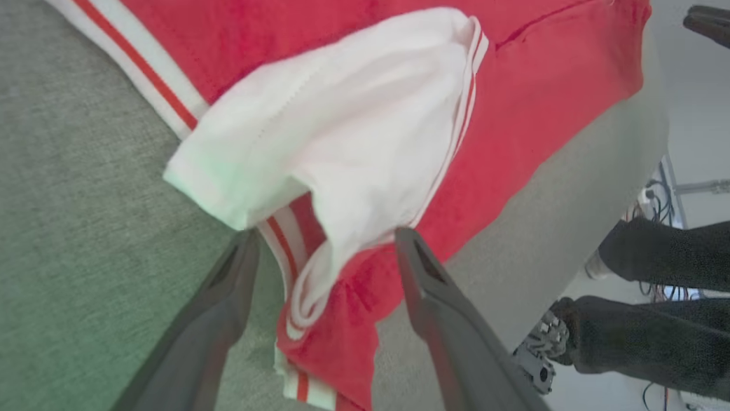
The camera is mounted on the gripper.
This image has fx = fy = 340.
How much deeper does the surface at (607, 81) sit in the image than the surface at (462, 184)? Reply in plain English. About 139 mm.
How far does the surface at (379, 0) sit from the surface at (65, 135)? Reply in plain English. They're about 136 mm apart.
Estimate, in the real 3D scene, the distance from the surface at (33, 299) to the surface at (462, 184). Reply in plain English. About 187 mm apart.
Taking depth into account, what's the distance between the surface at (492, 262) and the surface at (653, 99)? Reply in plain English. It's about 427 mm.
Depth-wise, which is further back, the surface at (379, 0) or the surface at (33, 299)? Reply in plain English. Looks like the surface at (379, 0).
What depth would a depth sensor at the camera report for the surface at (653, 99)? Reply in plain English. Approximately 468 mm.
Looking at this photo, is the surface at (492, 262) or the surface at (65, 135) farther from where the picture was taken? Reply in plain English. The farther one is the surface at (492, 262).
